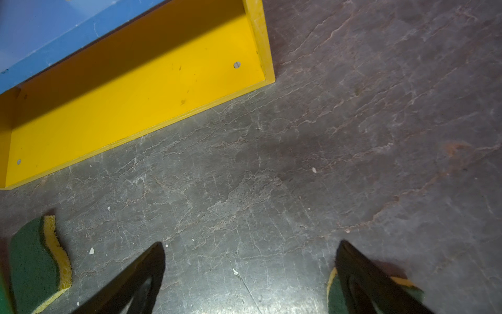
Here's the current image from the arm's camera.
Work out whether, in its camera frame, the gripper shifts up or down to point straight at the blue board at pixel <46, 28>.
A: down B: up
B: up

Estimate the left/right move needed to align the gripper with the blue board at pixel <46, 28>.
A: left by 14.9 cm B: right by 14.9 cm
A: left by 14.9 cm

How far does the arm still need to advance before the fingertips are even with the blue board at pixel <46, 28>?
A: 3.4 cm B: 5.5 cm C: 8.9 cm
C: 8.9 cm

